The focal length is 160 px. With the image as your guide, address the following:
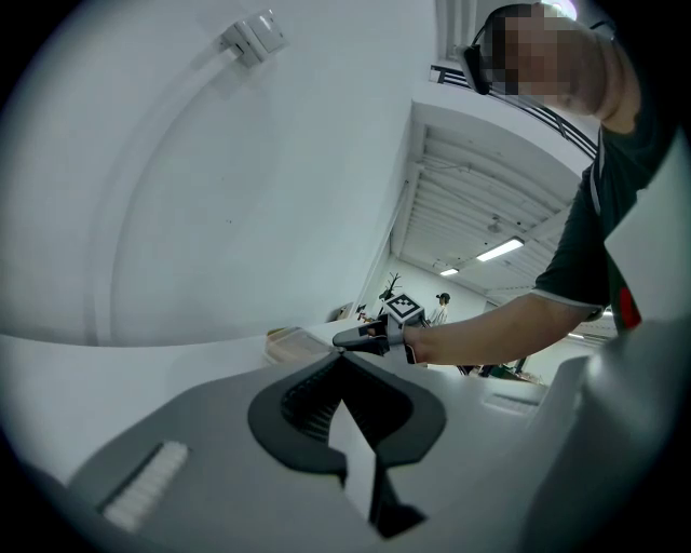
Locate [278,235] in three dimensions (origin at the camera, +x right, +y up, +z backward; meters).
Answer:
(-0.174, 0.104, -0.403)

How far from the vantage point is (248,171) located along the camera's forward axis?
0.25 meters

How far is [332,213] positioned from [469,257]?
4332 mm

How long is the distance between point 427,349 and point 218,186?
1.551 ft

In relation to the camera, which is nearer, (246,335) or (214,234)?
(214,234)

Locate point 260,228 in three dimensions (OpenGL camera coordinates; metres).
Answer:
(-0.192, 0.108, -0.342)

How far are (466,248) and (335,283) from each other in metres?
3.66

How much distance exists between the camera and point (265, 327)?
0.50m

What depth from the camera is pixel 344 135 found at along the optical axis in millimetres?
445

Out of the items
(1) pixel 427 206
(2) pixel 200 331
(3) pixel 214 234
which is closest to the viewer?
(3) pixel 214 234

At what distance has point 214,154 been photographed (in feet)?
0.59

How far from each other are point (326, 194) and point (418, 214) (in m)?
3.02

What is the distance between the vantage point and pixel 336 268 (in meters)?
0.91

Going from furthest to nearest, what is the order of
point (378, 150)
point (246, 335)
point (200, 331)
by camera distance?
point (378, 150), point (246, 335), point (200, 331)

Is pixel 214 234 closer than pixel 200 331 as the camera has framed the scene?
Yes

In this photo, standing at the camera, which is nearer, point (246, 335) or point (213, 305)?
point (213, 305)

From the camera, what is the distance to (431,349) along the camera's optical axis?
269 mm

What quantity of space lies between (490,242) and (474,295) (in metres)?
3.15

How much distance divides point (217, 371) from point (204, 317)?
0.15 meters

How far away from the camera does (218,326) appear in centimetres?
32.1

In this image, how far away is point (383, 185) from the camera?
1084 millimetres

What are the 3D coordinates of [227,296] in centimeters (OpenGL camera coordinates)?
(-26.6, -4.8, -32.3)

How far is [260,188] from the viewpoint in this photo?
11.56 inches
